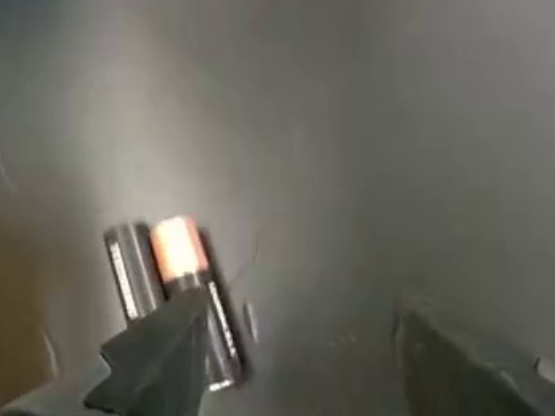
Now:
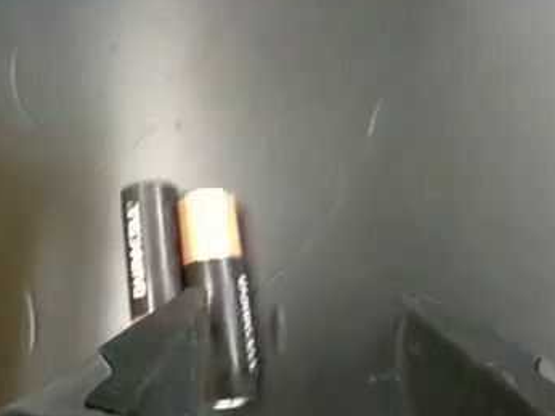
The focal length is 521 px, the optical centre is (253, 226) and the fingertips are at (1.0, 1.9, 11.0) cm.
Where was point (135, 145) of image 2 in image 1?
[107, 197]
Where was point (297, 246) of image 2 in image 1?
[252, 251]
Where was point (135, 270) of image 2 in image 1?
[126, 295]
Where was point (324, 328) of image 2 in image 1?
[287, 312]
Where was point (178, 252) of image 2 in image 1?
[157, 274]
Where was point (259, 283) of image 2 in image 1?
[227, 285]
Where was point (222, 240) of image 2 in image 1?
[190, 256]
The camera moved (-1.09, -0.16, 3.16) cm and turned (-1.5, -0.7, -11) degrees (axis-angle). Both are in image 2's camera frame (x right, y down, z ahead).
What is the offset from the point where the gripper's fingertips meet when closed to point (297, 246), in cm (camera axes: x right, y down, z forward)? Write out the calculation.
Same point in image 1: (252, 251)
Lens distortion: small
Without the rotation = (252, 251) rotated by (1.5, 0.7, 11) degrees = (255, 237)
Disparity in x = 255 - 297 = -42 px
Pixels from centre = 255 - 253 = 2 px
Depth = (focal length × move right - pixels from centre × move ahead) / disparity = (521 × (-1.09) - 2 × 3.16) / (-42) = (-567.89 - 6.32) / (-42) = -574.21 / (-42) = 13.7 cm
Right of the camera = (x - centre x) × depth / focal length = (297 - 253) × 13.7 / 521 = 1.2 cm
Down from the camera = (y - centre y) × depth / focal length = (246 - 226) × 13.7 / 521 = 0.5 cm
Offset = (right, down, depth) - fingertips = (1.2, 0.5, 13.7) - (1.0, 1.9, 11.0) = (0.2, -1.4, 2.7) cm
If I closed now, would that point be between the fingertips? no
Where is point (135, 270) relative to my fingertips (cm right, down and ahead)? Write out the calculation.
Same point in image 1: (126, 295)
Lens distortion: small
Without the rotation = (126, 295) rotated by (1.5, 0.7, 11) degrees = (124, 256)
Disparity in y = 256 - 270 = -14 px
Pixels from centre = 256 - 226 = 30 px
Depth = (focal length × move down - pixels from centre × move ahead) / disparity = (521 × (-0.16) - 30 × 3.16) / (-14) = (-83.36 - 94.8) / (-14) = -178.16 / (-14) = 12.7 cm
Right of the camera = (x - centre x) × depth / focal length = (135 - 253) × 12.7 / 521 = -2.9 cm
Down from the camera = (y - centre y) × depth / focal length = (270 - 226) × 12.7 / 521 = 1.1 cm
Offset = (right, down, depth) - fingertips = (-2.9, 1.1, 12.7) - (1.0, 1.9, 11.0) = (-3.9, -0.8, 1.7) cm
If I closed now, would that point be between the fingertips? no
